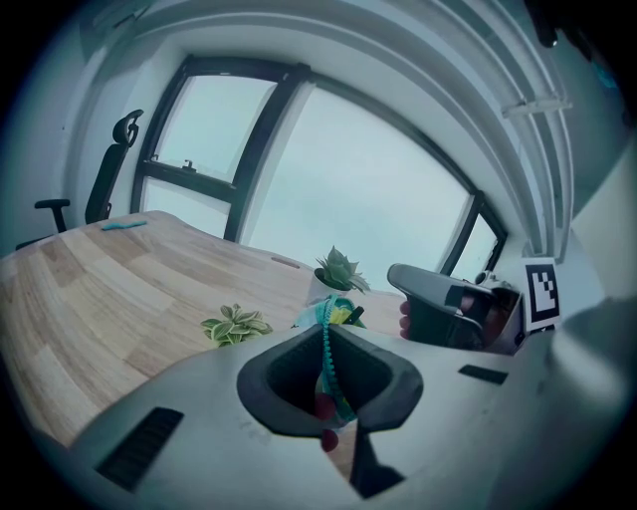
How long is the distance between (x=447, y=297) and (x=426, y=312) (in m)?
0.04

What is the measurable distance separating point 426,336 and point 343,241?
0.86 m

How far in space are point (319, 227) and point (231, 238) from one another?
54.4 cm

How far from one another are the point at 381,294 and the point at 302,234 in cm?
58.5

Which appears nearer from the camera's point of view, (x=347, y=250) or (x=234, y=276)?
(x=234, y=276)

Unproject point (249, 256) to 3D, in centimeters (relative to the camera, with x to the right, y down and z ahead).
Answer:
(-26.3, 1.4, 51.6)

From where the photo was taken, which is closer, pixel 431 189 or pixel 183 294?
pixel 183 294

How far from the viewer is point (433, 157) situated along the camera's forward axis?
2.788 ft

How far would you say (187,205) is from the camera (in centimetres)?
76.2

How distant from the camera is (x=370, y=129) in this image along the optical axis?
77.2 centimetres

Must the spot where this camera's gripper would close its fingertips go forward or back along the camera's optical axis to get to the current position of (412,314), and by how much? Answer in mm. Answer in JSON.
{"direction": "forward", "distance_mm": 46}

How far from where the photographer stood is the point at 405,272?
142mm

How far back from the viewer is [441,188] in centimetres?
92.8

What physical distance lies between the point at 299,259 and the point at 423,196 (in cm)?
100.6

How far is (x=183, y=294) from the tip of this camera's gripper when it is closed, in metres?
0.32

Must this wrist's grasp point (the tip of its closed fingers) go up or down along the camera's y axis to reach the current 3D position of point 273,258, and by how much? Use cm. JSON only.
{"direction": "up", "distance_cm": 3.0}

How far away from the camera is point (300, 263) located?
663 millimetres

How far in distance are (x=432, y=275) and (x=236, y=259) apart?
1.681 ft

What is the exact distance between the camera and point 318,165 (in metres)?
0.82

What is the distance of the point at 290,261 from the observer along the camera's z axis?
2.090ft

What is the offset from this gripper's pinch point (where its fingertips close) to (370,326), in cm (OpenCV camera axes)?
(14.0, 16.8, 30.3)

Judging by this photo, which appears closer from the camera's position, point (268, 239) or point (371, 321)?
point (371, 321)

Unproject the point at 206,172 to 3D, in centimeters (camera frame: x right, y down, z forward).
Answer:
(-72.0, -50.1, 74.0)

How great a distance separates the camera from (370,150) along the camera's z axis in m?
0.82

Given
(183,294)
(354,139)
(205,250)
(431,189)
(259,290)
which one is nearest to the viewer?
(183,294)

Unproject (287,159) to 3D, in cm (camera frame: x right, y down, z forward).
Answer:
(-20.3, -55.1, 79.5)

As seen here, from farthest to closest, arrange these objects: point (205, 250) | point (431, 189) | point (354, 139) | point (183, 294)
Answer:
point (431, 189)
point (354, 139)
point (205, 250)
point (183, 294)
